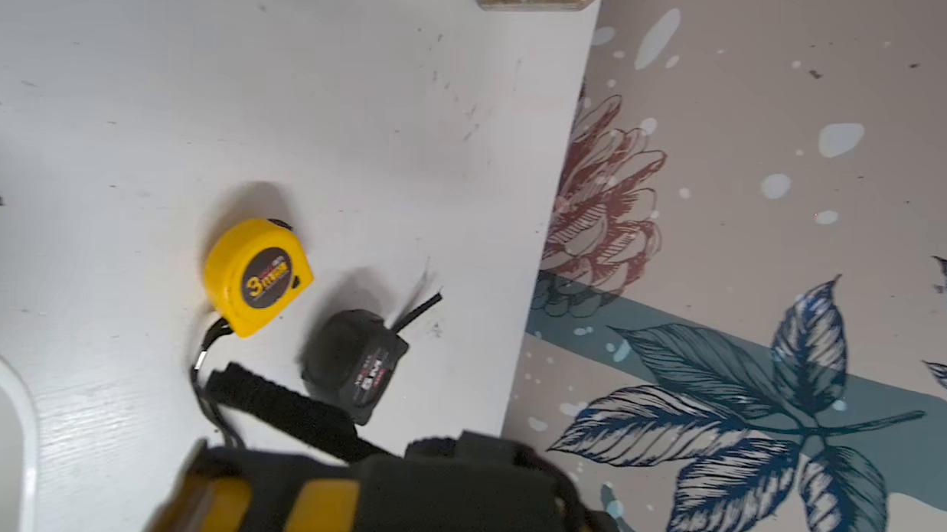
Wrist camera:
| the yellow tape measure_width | 0.056 m |
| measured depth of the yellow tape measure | 0.285 m |
